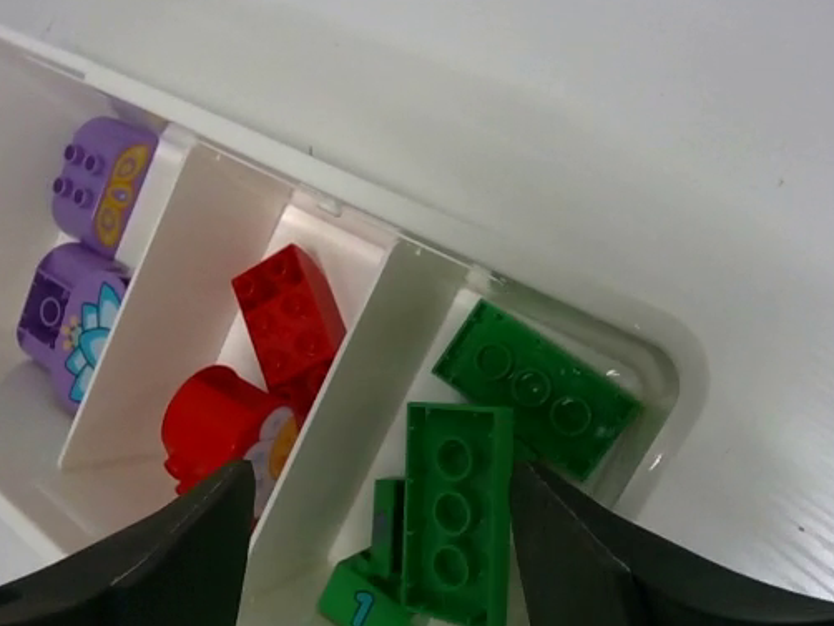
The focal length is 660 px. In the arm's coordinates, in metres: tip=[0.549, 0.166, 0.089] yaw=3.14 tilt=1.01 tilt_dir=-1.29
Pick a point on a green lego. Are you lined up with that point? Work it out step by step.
Green lego: pixel (459, 444)
Where the gripper would land, going straight down: (452, 468)
Gap right in the image ≈ 0.002 m
Gap up in the image ≈ 0.008 m
Image right, in the arm's axes = (cos(yaw), sin(yaw)) = (cos(3.14), sin(3.14)) = (-1.000, 0.002)
Image up, in the arm's axes = (-sin(yaw), cos(yaw)) = (-0.002, -1.000)
Move = gap right × image right + gap up × image up = 0.002 × (-1.000, 0.002) + 0.008 × (-0.002, -1.000) = (-0.002, -0.008) m
New position = tip + move = (0.549, 0.166) + (-0.002, -0.008) = (0.547, 0.158) m
Distance to move = √((-0.002)² + (-0.008)²) = 0.008 m
Lined up (within 0.02 m)? 0.008 < 0.02, so yes
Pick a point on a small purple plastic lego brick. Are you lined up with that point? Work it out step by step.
Small purple plastic lego brick: pixel (108, 153)
Where the gripper would land, going straight down: (452, 468)
Gap right in the image ≈ -0.168 m
Gap up in the image ≈ 0.142 m
Image right, in the arm's axes = (cos(yaw), sin(yaw)) = (cos(3.14), sin(3.14)) = (-1.000, 0.002)
Image up, in the arm's axes = (-sin(yaw), cos(yaw)) = (-0.002, -1.000)
Move = gap right × image right + gap up × image up = -0.168 × (-1.000, 0.002) + 0.142 × (-0.002, -1.000) = (0.168, -0.142) m
New position = tip + move = (0.549, 0.166) + (0.168, -0.142) = (0.717, 0.024) m
Distance to move = √(0.168² + (-0.142)²) = 0.220 m
Lined up (within 0.02 m)? 0.220 ≥ 0.02, so no
